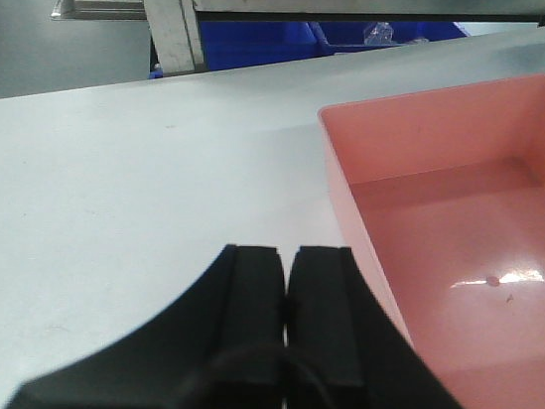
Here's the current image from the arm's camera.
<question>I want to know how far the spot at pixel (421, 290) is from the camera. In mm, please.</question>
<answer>405 mm</answer>
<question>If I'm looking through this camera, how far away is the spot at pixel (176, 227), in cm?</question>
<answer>46.2 cm</answer>
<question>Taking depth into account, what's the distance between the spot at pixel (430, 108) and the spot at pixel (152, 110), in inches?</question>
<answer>12.6 in</answer>
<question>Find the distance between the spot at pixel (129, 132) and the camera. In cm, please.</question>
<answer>55.5 cm</answer>
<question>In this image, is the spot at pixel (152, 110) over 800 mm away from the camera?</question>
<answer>no</answer>
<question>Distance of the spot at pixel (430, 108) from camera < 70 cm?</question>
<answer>yes</answer>
